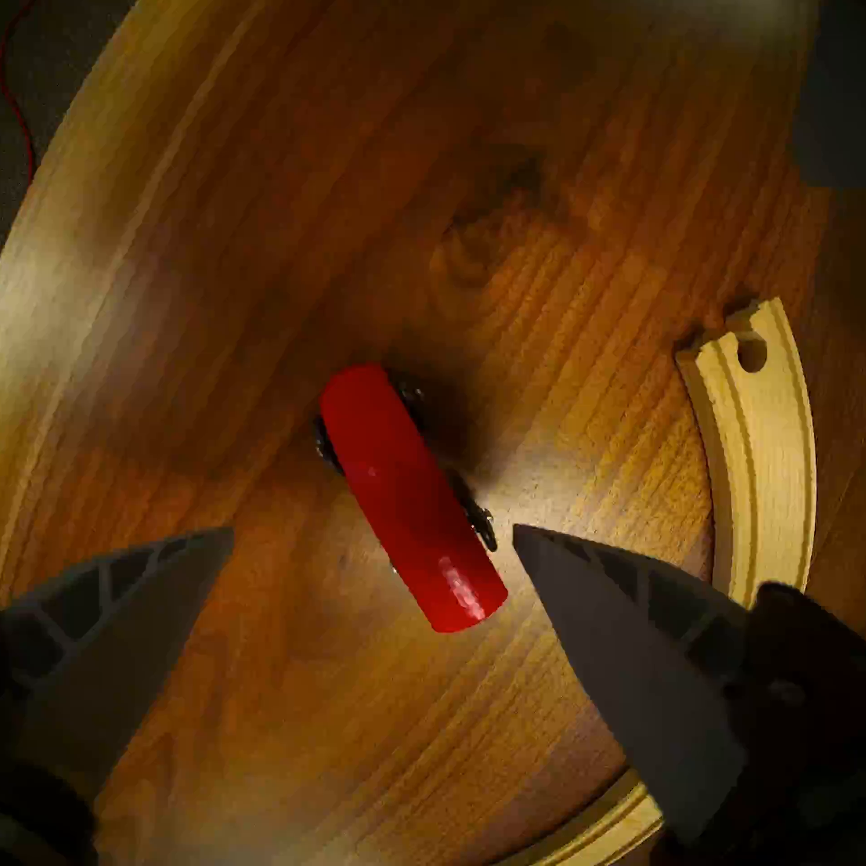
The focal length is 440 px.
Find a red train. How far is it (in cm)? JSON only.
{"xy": [406, 503], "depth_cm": 10.4}
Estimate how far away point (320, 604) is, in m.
0.15
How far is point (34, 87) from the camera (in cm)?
80.6
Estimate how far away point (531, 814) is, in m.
0.16
